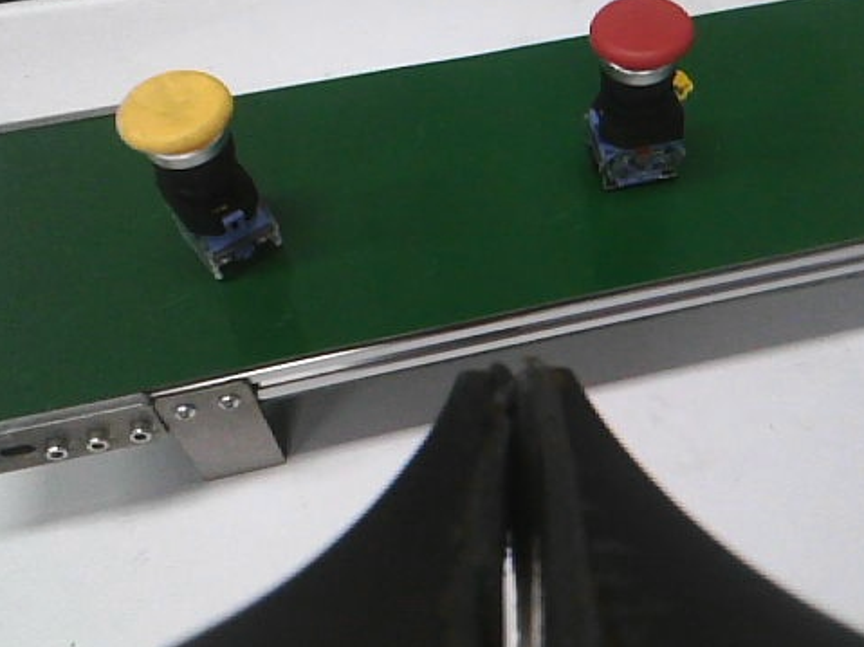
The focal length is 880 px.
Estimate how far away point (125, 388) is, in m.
0.315
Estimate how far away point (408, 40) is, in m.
0.540
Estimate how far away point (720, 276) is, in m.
0.344
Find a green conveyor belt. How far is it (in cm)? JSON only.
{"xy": [437, 197], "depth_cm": 36.9}
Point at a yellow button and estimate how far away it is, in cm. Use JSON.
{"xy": [174, 112], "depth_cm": 29.0}
